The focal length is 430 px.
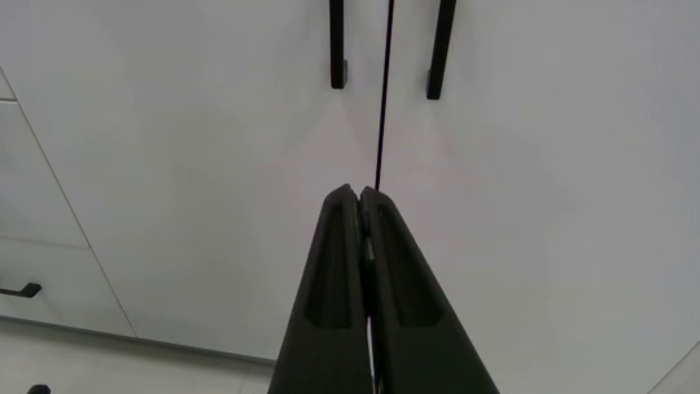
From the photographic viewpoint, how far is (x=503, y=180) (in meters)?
0.41

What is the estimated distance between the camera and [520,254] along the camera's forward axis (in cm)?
46.6

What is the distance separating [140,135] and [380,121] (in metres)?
0.25

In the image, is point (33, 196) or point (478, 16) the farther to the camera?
point (33, 196)

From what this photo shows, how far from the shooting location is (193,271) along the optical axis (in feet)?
1.86

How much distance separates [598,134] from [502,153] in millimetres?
77

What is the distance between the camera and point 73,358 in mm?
769

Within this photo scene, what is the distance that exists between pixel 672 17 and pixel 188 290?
599 millimetres

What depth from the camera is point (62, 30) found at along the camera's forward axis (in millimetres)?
379

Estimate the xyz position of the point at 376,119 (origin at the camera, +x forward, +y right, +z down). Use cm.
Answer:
(39.2, 2.4, -6.9)

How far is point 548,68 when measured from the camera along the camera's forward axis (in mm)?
343

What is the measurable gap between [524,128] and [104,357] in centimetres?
82.1

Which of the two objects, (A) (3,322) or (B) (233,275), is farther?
(A) (3,322)

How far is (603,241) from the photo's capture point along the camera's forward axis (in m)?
0.44

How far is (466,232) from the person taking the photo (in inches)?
18.00

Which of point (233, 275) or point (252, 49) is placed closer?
point (252, 49)

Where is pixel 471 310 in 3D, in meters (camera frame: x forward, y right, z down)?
(0.534, 0.152, 0.144)

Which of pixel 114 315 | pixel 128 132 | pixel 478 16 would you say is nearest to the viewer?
pixel 478 16

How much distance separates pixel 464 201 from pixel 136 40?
0.34m

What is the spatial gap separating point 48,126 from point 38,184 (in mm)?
103

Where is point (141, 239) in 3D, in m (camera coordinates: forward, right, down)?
(0.541, -0.272, 0.056)

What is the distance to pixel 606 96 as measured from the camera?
1.151 ft

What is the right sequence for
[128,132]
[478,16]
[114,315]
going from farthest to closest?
[114,315] > [128,132] > [478,16]
